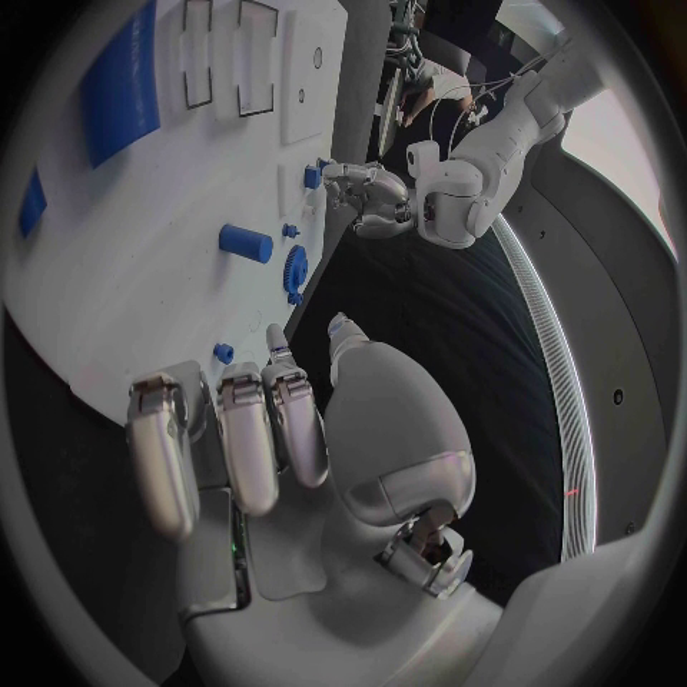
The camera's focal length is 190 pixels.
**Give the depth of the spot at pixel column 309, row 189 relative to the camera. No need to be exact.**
24 cm

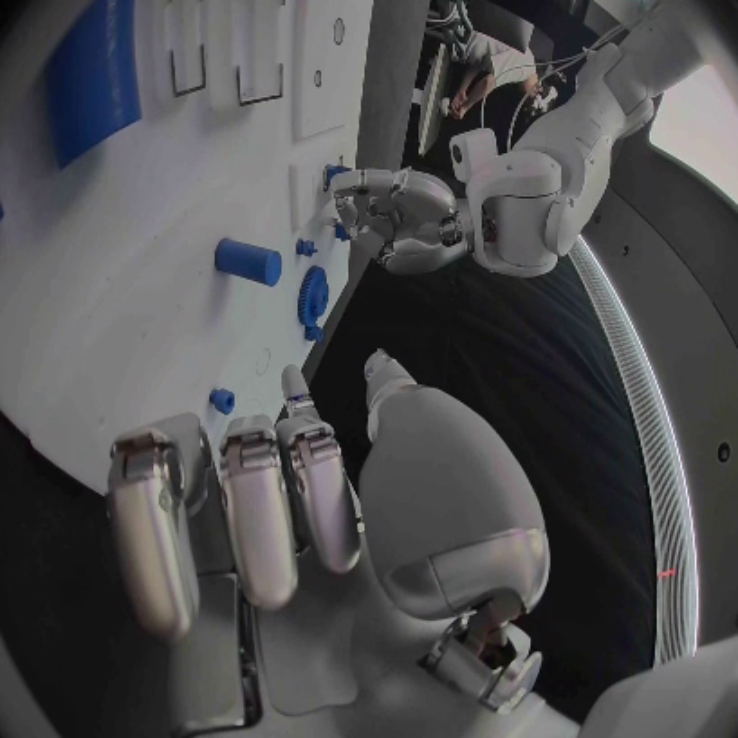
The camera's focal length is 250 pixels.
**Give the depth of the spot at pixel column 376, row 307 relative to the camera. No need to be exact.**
101 cm

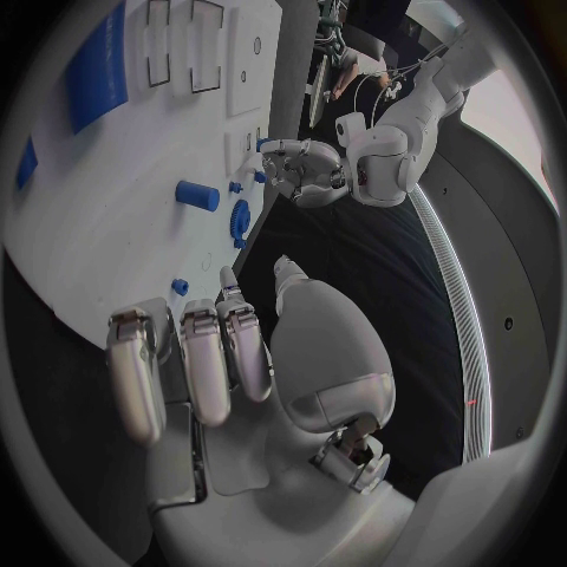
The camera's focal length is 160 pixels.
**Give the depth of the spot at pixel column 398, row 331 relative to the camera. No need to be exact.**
81 cm

